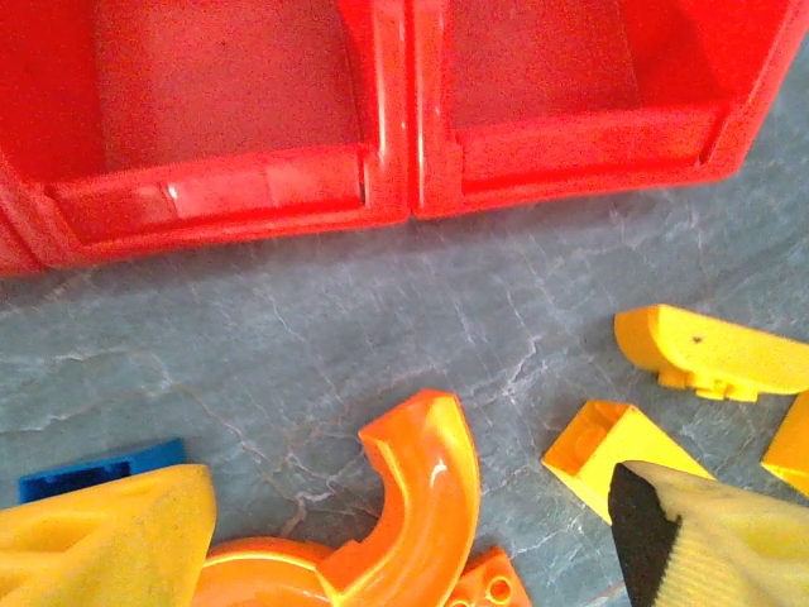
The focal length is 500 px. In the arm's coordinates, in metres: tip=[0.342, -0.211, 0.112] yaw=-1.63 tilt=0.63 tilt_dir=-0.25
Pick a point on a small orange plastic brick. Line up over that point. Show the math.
Small orange plastic brick: pixel (489, 582)
Going straight down, the gripper lands at: (378, 446)
Error right in the picture ≈ 0.039 m
Error up in the picture ≈ -0.048 m
Picture right, in the arm's axes = (cos(yaw), sin(yaw)) = (cos(-1.63), sin(-1.63)) = (-0.059, -0.998)
Picture up, in the arm's axes = (-sin(yaw), cos(yaw)) = (0.998, -0.059)
Move = error right × picture right + error up × picture up = 0.039 × (-0.059, -0.998) + (-0.048) × (0.998, -0.059) = (-0.050, -0.036) m
New position = tip + move = (0.342, -0.211) + (-0.050, -0.036) = (0.292, -0.247) m
Distance to move = √((-0.050)² + (-0.036)²) = 0.062 m
Lined up to begin with (within 0.02 m)? 0.062 ≥ 0.02, so no
